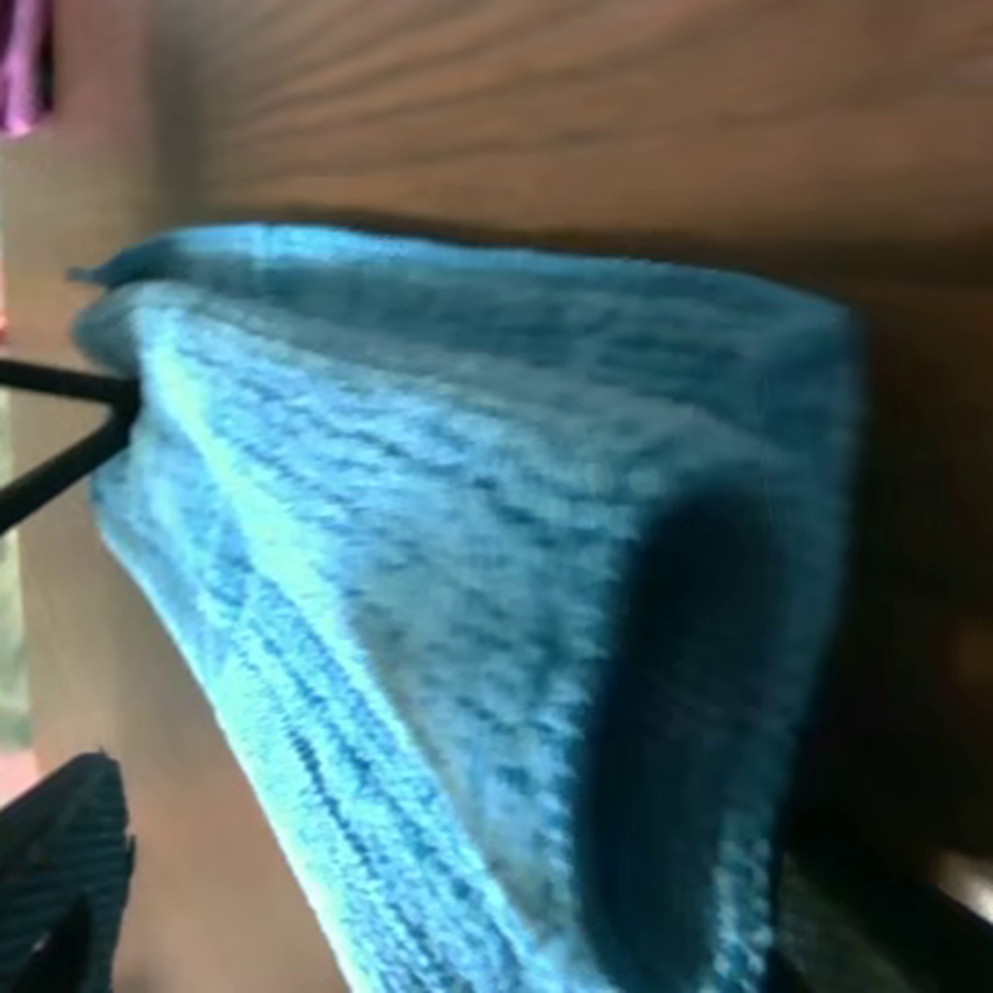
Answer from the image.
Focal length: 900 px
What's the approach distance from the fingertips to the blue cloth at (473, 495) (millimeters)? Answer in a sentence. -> Counting only the direction the gripper points, the blue cloth at (473, 495) is ahead of the jaw tips by 15 mm.
